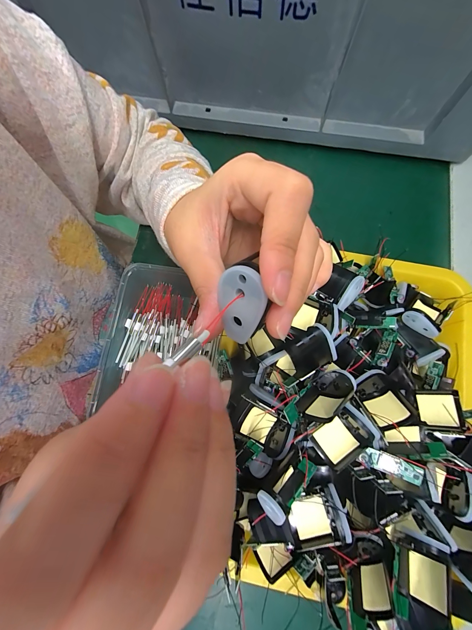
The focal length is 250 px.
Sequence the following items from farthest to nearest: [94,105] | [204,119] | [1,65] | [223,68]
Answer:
[204,119]
[223,68]
[94,105]
[1,65]

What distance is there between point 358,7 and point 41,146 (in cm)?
30.2

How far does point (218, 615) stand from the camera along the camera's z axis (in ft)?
0.813

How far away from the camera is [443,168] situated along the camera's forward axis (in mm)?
343

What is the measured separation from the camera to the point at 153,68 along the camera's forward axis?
301 mm

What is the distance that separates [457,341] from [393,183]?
8.78 inches

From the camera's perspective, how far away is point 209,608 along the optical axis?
0.250 metres

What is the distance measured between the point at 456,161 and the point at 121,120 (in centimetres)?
40.7

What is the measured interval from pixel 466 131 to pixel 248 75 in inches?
10.21

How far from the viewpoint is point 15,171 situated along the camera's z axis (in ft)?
0.589

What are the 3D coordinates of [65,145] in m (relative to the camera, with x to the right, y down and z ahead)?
(-0.132, -0.132, 0.198)

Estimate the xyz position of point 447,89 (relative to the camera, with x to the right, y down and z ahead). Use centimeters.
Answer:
(22.4, -23.9, 27.0)

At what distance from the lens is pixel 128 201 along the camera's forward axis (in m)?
0.287

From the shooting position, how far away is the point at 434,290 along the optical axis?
289mm

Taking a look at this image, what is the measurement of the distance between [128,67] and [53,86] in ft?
0.589

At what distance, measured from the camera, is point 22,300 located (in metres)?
0.191

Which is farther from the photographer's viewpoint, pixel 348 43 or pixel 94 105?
pixel 348 43

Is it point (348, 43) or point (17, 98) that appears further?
point (348, 43)

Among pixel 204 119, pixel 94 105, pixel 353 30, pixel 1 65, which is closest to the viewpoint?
pixel 1 65

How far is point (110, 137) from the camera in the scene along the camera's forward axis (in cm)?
22.9

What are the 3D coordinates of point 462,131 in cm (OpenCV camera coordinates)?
(26.3, -21.3, 29.6)

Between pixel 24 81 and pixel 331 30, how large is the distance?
0.269 meters

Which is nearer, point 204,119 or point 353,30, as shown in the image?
point 353,30
